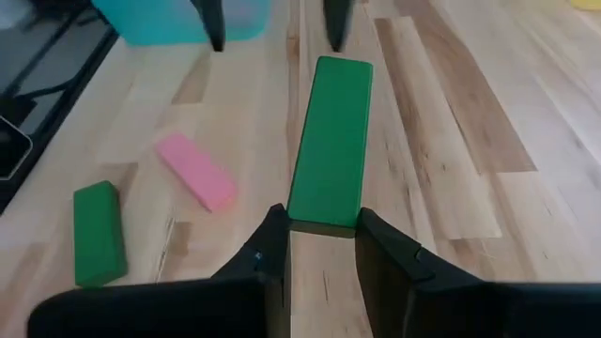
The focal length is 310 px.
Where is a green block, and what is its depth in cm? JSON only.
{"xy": [100, 263], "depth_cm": 18.5}
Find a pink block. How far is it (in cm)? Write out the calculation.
Location: (209, 183)
Edge pixels: (183, 181), (209, 158)
Size in pixels = sqrt((209 - 183)^2 + (181 - 158)^2) = 35 px
Actual size ≈ 2.6 cm
Depth = focal length * actual size / size in pixels = 310 * 2.6 / 35 = 23.0 cm
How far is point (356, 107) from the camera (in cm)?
12.1
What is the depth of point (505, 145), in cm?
23.6
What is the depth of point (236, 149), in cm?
25.2
